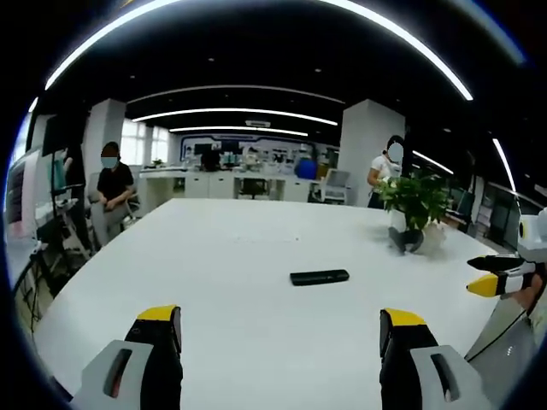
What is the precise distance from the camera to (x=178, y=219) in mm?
687

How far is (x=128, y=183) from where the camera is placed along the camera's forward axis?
130.3 cm

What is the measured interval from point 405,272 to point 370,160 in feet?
8.050

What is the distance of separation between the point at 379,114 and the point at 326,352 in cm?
316.9

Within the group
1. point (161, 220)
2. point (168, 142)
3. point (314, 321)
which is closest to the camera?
point (314, 321)

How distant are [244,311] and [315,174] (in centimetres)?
286.5

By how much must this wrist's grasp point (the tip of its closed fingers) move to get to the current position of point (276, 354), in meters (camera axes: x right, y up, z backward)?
(-0.006, -0.157, -0.094)

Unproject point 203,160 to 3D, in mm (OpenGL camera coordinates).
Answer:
(-1427, 1064, -2961)

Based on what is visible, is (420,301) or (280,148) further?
(280,148)

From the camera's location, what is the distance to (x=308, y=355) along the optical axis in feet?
0.716

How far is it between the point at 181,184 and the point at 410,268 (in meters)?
3.436

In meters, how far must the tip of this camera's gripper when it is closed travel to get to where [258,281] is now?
0.291

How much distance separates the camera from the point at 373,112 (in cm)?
225.1

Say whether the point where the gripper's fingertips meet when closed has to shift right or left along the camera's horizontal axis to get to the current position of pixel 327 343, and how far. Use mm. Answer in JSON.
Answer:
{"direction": "right", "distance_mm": 78}

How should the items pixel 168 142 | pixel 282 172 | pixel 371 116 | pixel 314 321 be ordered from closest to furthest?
pixel 314 321
pixel 371 116
pixel 282 172
pixel 168 142

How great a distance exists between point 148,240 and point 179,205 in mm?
447

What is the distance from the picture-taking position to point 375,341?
0.772 ft

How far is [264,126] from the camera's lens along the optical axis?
4430mm

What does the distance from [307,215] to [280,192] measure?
194.1 cm

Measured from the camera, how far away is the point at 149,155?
3.635 meters

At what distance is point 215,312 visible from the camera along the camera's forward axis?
28.6 centimetres

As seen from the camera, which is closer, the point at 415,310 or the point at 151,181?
the point at 415,310

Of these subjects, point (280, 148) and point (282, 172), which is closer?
point (282, 172)

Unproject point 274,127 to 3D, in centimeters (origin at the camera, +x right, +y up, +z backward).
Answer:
(-20.2, 249.5, -452.9)

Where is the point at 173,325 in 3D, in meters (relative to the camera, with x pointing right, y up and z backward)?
(-0.060, -0.059, -0.073)

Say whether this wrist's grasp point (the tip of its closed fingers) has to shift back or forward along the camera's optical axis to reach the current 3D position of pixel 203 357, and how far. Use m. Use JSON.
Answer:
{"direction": "forward", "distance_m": 0.066}

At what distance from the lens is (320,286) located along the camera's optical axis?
39.3 centimetres
